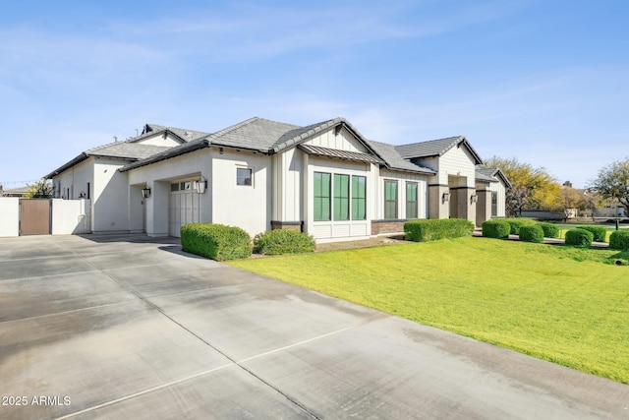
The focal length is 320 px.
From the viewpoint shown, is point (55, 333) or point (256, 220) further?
point (256, 220)

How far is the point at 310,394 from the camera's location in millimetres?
3141

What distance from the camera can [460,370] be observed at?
3.64m

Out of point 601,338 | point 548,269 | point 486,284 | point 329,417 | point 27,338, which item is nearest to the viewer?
point 329,417

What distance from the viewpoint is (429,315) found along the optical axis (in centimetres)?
629

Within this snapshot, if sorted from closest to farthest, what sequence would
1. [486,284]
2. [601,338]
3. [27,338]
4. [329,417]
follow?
[329,417]
[27,338]
[601,338]
[486,284]

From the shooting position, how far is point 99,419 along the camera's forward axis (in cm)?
272

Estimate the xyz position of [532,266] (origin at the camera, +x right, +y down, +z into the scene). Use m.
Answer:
(9.28, 2.39, 13.72)

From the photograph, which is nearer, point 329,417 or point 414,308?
point 329,417

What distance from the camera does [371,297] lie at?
24.5 feet

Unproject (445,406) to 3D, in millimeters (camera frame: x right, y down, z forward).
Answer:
(1207, 1809, 2961)

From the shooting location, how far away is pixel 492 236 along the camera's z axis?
19703 mm

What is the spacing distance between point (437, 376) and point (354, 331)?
1.49 m

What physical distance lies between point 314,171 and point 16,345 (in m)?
11.3

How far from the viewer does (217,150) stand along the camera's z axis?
12.6 meters

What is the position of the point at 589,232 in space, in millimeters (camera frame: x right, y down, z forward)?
(14231, 1171, 16672)

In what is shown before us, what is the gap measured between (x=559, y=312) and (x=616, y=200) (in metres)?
62.8

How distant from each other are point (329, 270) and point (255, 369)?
22.5 ft

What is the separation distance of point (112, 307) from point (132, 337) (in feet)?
5.46

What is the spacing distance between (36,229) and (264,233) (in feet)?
51.6

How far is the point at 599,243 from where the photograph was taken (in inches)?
683

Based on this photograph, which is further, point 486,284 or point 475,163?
point 475,163

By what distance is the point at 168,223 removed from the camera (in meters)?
17.7
